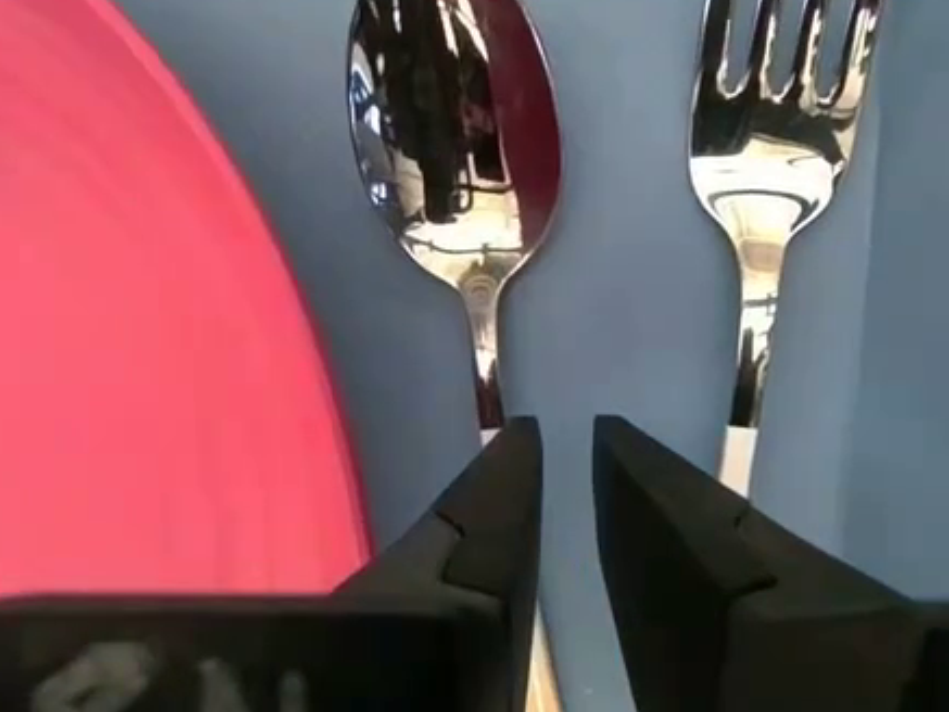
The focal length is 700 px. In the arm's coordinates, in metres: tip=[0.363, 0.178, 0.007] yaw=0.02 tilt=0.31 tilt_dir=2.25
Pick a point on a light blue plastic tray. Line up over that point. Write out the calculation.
Light blue plastic tray: at (913, 433)
Spot straight below the gripper: (579, 425)
Offset right in the image ~ 0.049 m
Offset up in the image ~ 0.004 m
Image right, in the arm's axes = (cos(yaw), sin(yaw)) = (cos(0.02), sin(0.02)) = (1.000, 0.020)
Image up, in the arm's axes = (-sin(yaw), cos(yaw)) = (-0.020, 1.000)
Move = offset right * image right + offset up * image up = 0.049 * (1.000, 0.020) + 0.004 * (-0.020, 1.000) = (0.049, 0.005) m
Goal = tip + move = (0.363, 0.178) + (0.049, 0.005) = (0.412, 0.183) m
Length of the move = sqrt(0.049**2 + 0.005**2) = 0.049 m
Lined up to begin with (within 0.02 m)? 0.049 >= 0.02, so no
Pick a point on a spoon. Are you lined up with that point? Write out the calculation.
Spoon: at (450, 92)
Spot straight below the gripper: (579, 425)
Offset right in the image ~ -0.019 m
Offset up in the image ~ 0.053 m
Image right, in the arm's axes = (cos(yaw), sin(yaw)) = (cos(0.02), sin(0.02)) = (1.000, 0.020)
Image up, in the arm's axes = (-sin(yaw), cos(yaw)) = (-0.020, 1.000)
Move = offset right * image right + offset up * image up = -0.019 * (1.000, 0.020) + 0.053 * (-0.020, 1.000) = (-0.020, 0.053) m
Goal = tip + move = (0.363, 0.178) + (-0.020, 0.053) = (0.343, 0.231) m
Length of the move = sqrt((-0.020)**2 + 0.053**2) = 0.057 m
Lined up (within 0.02 m)? 0.057 >= 0.02, so no
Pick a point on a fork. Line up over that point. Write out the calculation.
Fork: at (774, 126)
Spot straight below the gripper: (579, 425)
Offset right in the image ~ 0.029 m
Offset up in the image ~ 0.048 m
Image right, in the arm's axes = (cos(yaw), sin(yaw)) = (cos(0.02), sin(0.02)) = (1.000, 0.020)
Image up, in the arm's axes = (-sin(yaw), cos(yaw)) = (-0.020, 1.000)
Move = offset right * image right + offset up * image up = 0.029 * (1.000, 0.020) + 0.048 * (-0.020, 1.000) = (0.028, 0.049) m
Goal = tip + move = (0.363, 0.178) + (0.028, 0.049) = (0.391, 0.227) m
Length of the move = sqrt(0.028**2 + 0.049**2) = 0.056 m
Lined up to begin with (within 0.02 m)? 0.056 >= 0.02, so no
